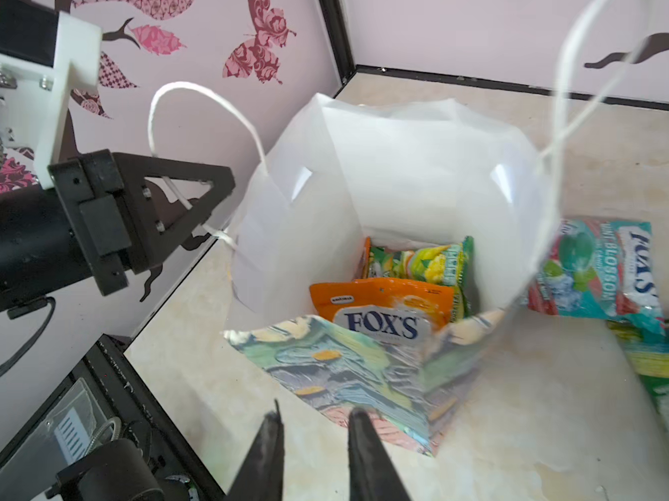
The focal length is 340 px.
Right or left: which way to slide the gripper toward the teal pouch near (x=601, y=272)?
I'd say right.
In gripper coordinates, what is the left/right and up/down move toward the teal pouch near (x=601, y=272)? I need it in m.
Go 0.300 m right and 0.101 m down.
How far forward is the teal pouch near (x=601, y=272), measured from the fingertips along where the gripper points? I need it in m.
0.229 m forward.
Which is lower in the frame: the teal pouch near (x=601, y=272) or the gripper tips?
The gripper tips are lower in the frame.
